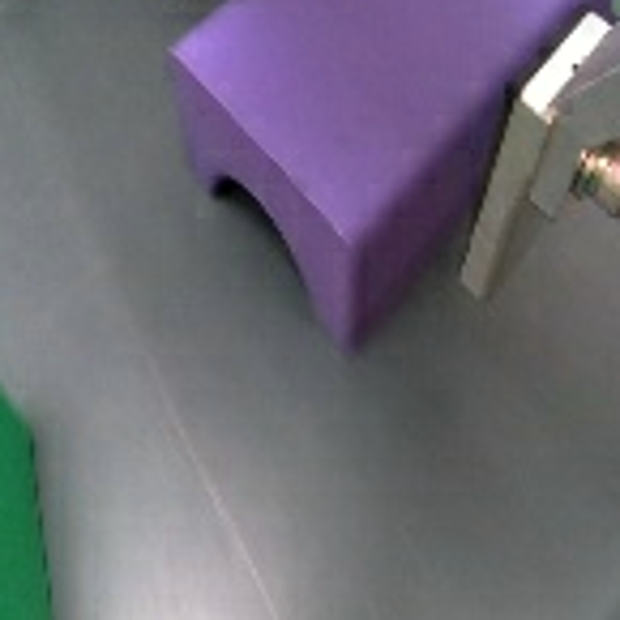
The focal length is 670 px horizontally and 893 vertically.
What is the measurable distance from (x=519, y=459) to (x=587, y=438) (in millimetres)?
16

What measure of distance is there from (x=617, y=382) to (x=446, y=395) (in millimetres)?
40

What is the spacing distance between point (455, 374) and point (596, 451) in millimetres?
32

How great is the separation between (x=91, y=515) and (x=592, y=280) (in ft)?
0.409

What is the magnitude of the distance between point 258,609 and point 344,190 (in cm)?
6.5

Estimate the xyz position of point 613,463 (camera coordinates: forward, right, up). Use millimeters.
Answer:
(150, 66, -25)

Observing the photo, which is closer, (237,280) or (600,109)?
(600,109)

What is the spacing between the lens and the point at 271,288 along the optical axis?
0.545 feet

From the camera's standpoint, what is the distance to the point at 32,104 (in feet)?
0.618

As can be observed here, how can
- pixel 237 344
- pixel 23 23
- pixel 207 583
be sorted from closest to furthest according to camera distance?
pixel 207 583 < pixel 237 344 < pixel 23 23

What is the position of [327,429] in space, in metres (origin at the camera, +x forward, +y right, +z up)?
(0.153, 0.004, -0.020)

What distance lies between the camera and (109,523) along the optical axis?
14.5cm

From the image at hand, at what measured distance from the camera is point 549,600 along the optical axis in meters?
0.140

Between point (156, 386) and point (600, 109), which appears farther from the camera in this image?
point (156, 386)

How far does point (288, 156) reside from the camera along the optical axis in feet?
0.448

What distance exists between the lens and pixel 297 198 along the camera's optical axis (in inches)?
5.37

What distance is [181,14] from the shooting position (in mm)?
203

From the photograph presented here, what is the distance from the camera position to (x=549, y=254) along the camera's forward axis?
170mm

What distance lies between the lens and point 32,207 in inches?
6.89

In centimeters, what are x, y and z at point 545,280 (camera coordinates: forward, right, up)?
(16.8, 5.8, 0.6)

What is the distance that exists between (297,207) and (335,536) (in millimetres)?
52

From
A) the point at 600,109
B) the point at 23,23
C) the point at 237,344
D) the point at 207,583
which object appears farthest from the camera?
the point at 23,23
